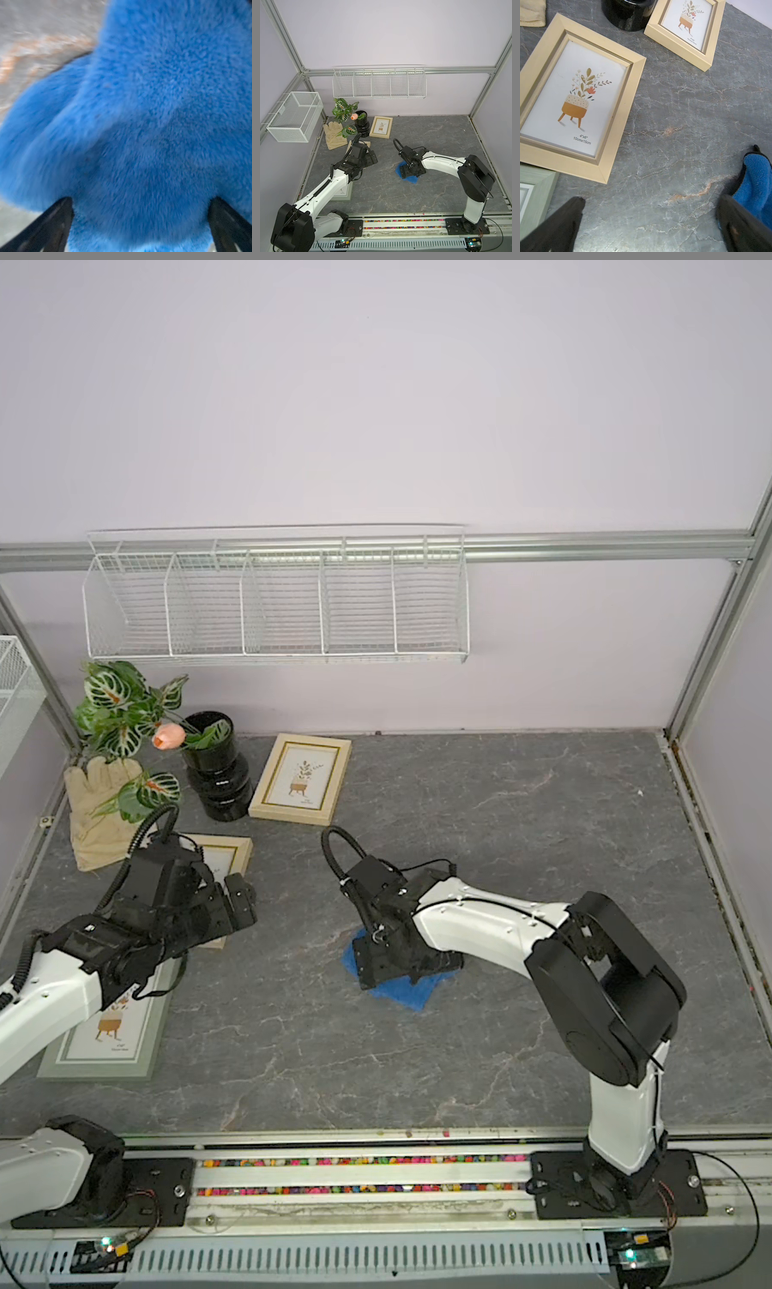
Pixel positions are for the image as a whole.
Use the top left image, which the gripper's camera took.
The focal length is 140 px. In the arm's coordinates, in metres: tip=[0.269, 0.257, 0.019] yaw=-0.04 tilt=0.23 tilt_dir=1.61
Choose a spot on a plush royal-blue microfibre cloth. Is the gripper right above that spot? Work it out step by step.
Plush royal-blue microfibre cloth: pixel (176, 109)
Spot straight below the gripper: (144, 206)
Error right in the picture ≈ 0.017 m
Error up in the picture ≈ 0.061 m
Picture right, in the arm's axes = (cos(yaw), sin(yaw)) = (cos(-0.04), sin(-0.04)) = (0.999, -0.040)
Picture up, in the arm's axes = (-sin(yaw), cos(yaw)) = (0.040, 0.999)
Move = error right × picture right + error up × picture up = 0.017 × (0.999, -0.040) + 0.061 × (0.040, 0.999) = (0.019, 0.060) m
New position = tip + move = (0.269, 0.257) + (0.019, 0.060) = (0.288, 0.317) m
Length of the move = √(0.019² + 0.060²) = 0.063 m
Lined up (within 0.02 m)? 0.063 ≥ 0.02, so no
